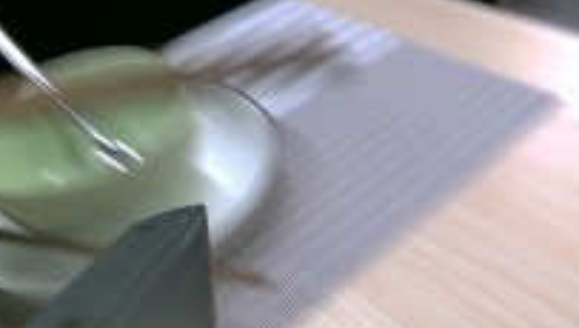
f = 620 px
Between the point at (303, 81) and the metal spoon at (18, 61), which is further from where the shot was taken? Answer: The point at (303, 81)
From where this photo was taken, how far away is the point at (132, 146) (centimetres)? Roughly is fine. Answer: 39 cm
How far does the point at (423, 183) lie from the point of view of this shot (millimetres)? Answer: 354 mm
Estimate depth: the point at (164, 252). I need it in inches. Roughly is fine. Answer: 3 in
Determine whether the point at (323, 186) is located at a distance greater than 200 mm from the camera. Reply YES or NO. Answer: YES
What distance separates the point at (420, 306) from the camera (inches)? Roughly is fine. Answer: 11 in
